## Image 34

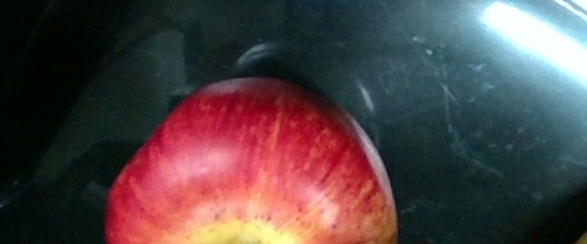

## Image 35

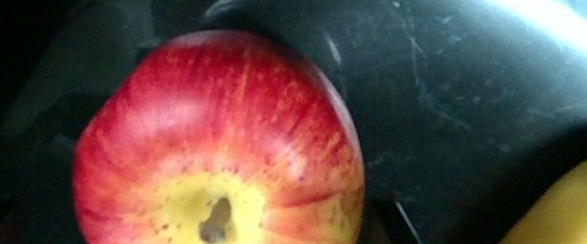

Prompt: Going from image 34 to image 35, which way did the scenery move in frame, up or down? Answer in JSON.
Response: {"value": "up"}

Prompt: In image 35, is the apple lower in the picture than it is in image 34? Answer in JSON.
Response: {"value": "no"}

